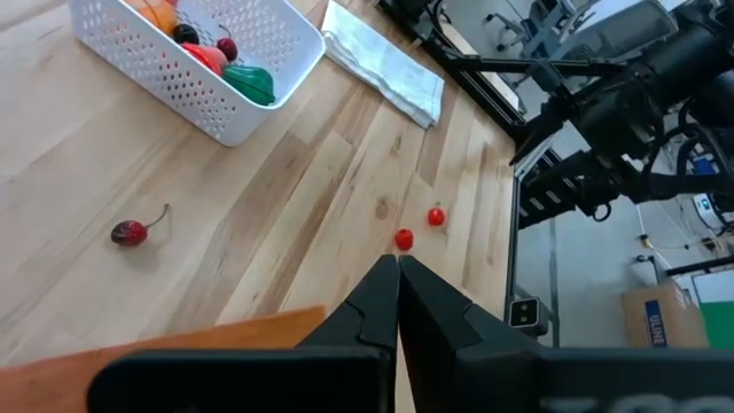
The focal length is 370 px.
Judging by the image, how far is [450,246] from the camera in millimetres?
532

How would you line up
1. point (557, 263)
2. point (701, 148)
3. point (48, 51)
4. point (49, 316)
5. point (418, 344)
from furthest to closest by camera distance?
point (557, 263)
point (701, 148)
point (48, 51)
point (49, 316)
point (418, 344)

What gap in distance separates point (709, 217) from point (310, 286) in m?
5.668

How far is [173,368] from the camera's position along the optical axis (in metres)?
0.034

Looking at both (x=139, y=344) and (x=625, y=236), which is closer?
(x=139, y=344)

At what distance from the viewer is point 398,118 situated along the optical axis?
57.6 centimetres

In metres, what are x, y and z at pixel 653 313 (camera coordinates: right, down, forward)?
(2.127, 0.779, 2.755)

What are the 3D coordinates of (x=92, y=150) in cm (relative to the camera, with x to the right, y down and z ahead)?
(-22.5, -4.8, 29.8)

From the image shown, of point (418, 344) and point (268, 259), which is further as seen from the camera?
point (268, 259)

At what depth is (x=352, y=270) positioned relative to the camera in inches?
16.22

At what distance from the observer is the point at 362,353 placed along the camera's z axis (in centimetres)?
3.4

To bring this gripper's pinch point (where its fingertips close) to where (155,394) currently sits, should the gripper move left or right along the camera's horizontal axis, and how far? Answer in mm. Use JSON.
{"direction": "left", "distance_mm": 30}

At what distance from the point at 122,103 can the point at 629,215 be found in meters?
4.733

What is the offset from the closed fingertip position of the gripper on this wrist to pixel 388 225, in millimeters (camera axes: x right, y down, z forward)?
(14, 1, 362)

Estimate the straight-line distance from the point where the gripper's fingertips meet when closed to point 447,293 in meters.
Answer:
0.031

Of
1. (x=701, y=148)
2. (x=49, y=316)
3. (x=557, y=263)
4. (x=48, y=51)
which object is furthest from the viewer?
(x=557, y=263)

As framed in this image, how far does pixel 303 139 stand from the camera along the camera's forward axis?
0.441 m

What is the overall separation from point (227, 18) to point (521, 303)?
1.724 ft

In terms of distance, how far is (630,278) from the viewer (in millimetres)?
3295

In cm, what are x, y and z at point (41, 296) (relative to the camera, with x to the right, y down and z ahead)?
(-22.0, 5.8, 24.7)

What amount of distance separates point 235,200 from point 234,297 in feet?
0.307

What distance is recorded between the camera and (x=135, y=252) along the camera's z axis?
29.0cm

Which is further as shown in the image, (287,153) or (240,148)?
(287,153)

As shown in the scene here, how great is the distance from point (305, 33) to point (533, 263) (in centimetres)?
237.0

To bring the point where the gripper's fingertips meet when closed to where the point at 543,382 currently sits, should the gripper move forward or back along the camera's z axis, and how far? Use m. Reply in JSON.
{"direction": "back", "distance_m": 0.073}

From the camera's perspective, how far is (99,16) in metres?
0.289

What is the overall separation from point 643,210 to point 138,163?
4870 mm
